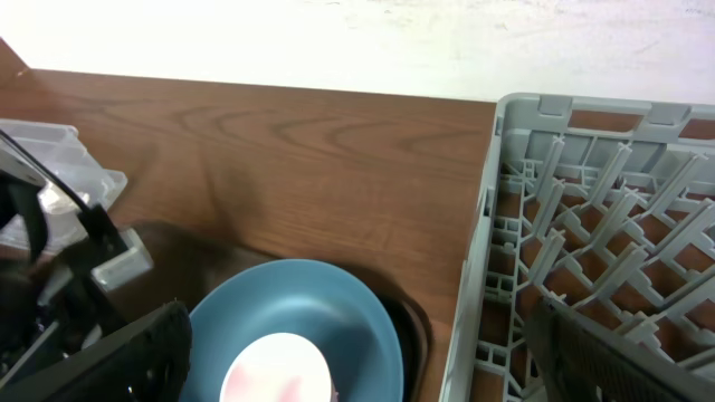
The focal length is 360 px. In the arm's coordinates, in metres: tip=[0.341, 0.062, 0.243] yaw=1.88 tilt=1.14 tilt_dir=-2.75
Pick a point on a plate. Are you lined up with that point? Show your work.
Plate: pixel (336, 307)
Spot straight below the gripper: below the picture
Error right in the picture ≈ -0.058 m
Error up in the picture ≈ 0.109 m
Picture right, in the arm's axes = (cos(yaw), sin(yaw)) = (cos(1.88), sin(1.88)) = (-0.304, 0.953)
Picture up, in the arm's axes = (-sin(yaw), cos(yaw)) = (-0.953, -0.304)
Move = error right * picture right + error up * picture up = -0.058 * (-0.304, 0.953) + 0.109 * (-0.953, -0.304) = (-0.086, -0.088) m
Goal = tip + move = (0.341, 0.062) + (-0.086, -0.088) = (0.255, -0.026) m
Distance to move = sqrt((-0.086)^2 + (-0.088)^2) = 0.123 m
Lined up (within 0.02 m)? 0.123 >= 0.02, so no
